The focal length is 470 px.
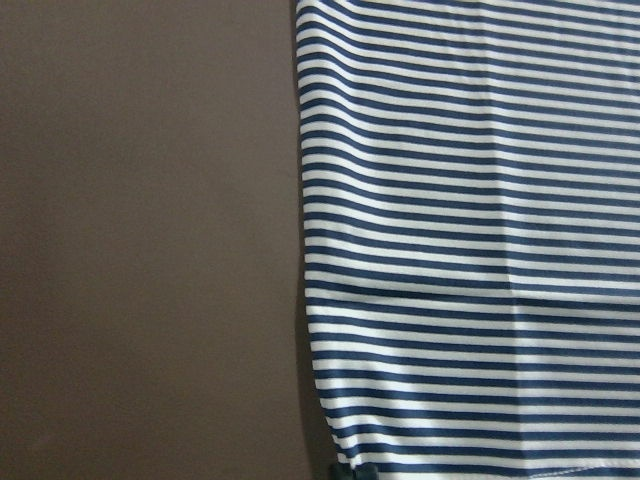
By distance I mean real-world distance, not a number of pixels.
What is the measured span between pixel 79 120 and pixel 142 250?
0.185 feet

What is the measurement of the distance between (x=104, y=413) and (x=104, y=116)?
0.364 ft

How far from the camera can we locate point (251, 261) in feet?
0.586

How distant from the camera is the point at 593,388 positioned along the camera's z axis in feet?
0.612

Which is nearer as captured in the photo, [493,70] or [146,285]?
[146,285]

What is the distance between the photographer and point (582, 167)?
201 millimetres

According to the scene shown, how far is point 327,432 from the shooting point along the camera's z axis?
0.173 m

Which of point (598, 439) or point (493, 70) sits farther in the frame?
point (493, 70)

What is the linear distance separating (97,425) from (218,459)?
44 millimetres

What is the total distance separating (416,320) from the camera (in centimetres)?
18.2

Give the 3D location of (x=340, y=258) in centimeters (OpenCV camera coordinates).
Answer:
(0.8, 0.6, 18.0)

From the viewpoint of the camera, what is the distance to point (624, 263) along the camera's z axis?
196mm

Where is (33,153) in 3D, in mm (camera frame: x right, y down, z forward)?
(-108, -34, 175)

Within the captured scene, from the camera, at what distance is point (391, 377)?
6.93 inches

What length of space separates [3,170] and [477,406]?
0.659ft

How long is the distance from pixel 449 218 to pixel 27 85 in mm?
174

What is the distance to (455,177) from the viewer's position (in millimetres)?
194

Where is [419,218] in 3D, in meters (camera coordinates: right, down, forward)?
(0.040, -0.010, 0.189)

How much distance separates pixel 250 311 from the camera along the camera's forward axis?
6.93 inches

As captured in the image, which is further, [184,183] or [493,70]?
[493,70]

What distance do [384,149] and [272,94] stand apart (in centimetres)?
5.1
